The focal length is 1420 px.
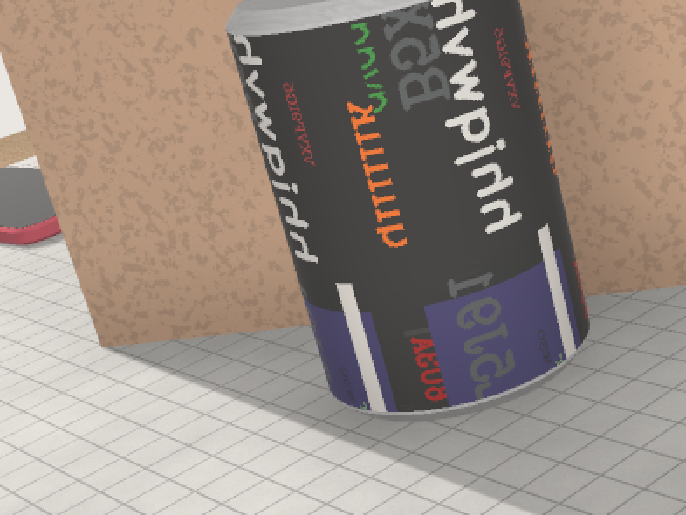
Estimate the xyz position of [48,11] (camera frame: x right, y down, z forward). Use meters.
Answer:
(-0.089, -0.075, 0.447)

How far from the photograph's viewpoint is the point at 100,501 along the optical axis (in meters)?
0.374

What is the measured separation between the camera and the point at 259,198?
446mm

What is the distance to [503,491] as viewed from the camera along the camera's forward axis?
0.321 metres

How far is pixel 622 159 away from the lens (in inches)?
15.67

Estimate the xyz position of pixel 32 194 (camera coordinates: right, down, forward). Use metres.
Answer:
(-0.148, -0.030, 0.706)

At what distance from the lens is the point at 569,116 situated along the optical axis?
39.9 centimetres

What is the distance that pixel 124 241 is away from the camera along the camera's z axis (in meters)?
0.470

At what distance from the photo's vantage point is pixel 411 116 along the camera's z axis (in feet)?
1.101

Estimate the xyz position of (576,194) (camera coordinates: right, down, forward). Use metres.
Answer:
(0.067, -0.018, 0.407)

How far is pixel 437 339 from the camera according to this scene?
0.353m

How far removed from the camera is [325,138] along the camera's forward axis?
342 millimetres
